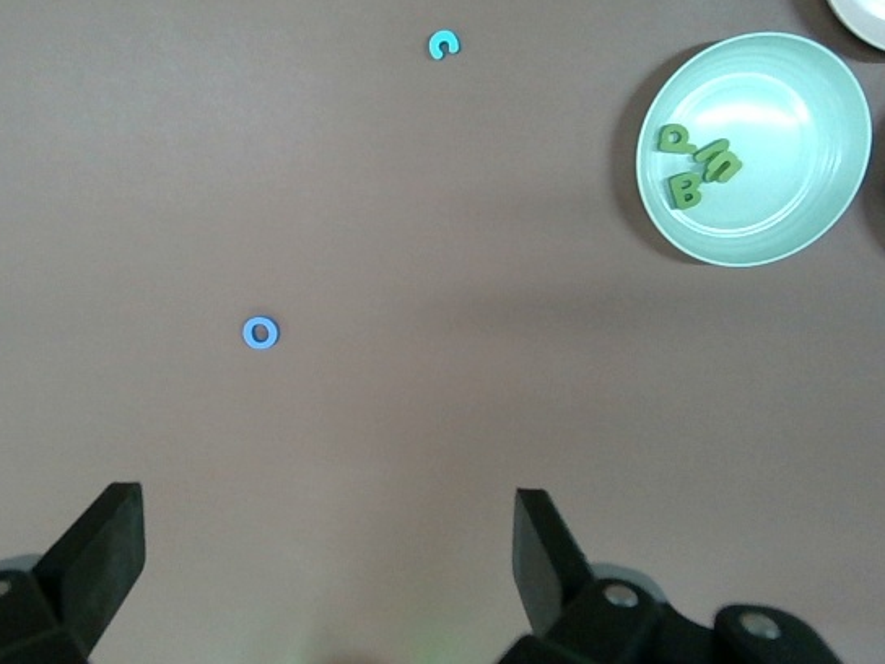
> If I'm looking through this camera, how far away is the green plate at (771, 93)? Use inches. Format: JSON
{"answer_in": 21.4}
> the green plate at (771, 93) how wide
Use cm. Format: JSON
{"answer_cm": 19.2}
